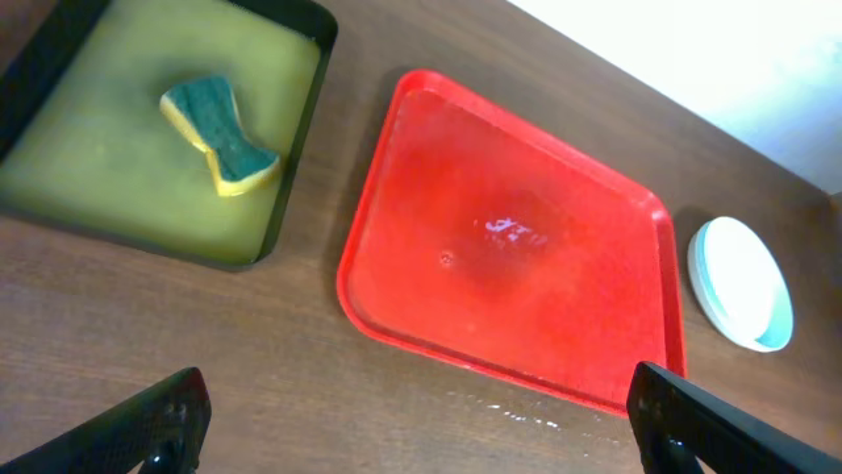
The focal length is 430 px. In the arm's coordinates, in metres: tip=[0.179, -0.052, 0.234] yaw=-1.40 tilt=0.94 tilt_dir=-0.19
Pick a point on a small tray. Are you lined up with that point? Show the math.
Small tray: at (208, 229)
Spot straight below the gripper: (268, 408)
Error right in the image ≈ -0.061 m
Error up in the image ≈ 0.124 m
Image right, in the arm's axes = (cos(yaw), sin(yaw)) = (cos(-1.40), sin(-1.40)) = (0.170, -0.985)
Image up, in the arm's axes = (-sin(yaw), cos(yaw)) = (0.985, 0.170)
Move = error right * image right + error up * image up = -0.061 * (0.170, -0.985) + 0.124 * (0.985, 0.170) = (0.112, 0.081) m
Target = tip + move = (0.179, -0.052) + (0.112, 0.081) = (0.291, 0.029) m
Distance to move = sqrt(0.112^2 + 0.081^2) = 0.138 m
Lined up (within 0.02 m)? 0.138 >= 0.02, so no
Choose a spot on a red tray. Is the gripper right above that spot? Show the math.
Red tray: at (509, 271)
Spot straight below the gripper: (268, 408)
Error right in the image ≈ 0.219 m
Error up in the image ≈ 0.135 m
Image right, in the arm's axes = (cos(yaw), sin(yaw)) = (cos(-1.40), sin(-1.40)) = (0.170, -0.985)
Image up, in the arm's axes = (-sin(yaw), cos(yaw)) = (0.985, 0.170)
Move = error right * image right + error up * image up = 0.219 * (0.170, -0.985) + 0.135 * (0.985, 0.170) = (0.170, -0.193) m
Target = tip + move = (0.179, -0.052) + (0.170, -0.193) = (0.349, -0.245) m
Distance to move = sqrt(0.170^2 + (-0.193)^2) = 0.257 m
Lined up (within 0.02 m)? 0.257 >= 0.02, so no
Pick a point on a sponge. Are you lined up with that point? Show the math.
Sponge: at (198, 104)
Spot straight below the gripper: (268, 408)
Error right in the image ≈ -0.087 m
Error up in the image ≈ 0.216 m
Image right, in the arm's axes = (cos(yaw), sin(yaw)) = (cos(-1.40), sin(-1.40)) = (0.170, -0.985)
Image up, in the arm's axes = (-sin(yaw), cos(yaw)) = (0.985, 0.170)
Move = error right * image right + error up * image up = -0.087 * (0.170, -0.985) + 0.216 * (0.985, 0.170) = (0.198, 0.122) m
Target = tip + move = (0.179, -0.052) + (0.198, 0.122) = (0.377, 0.070) m
Distance to move = sqrt(0.198^2 + 0.122^2) = 0.233 m
Lined up (within 0.02 m)? 0.233 >= 0.02, so no
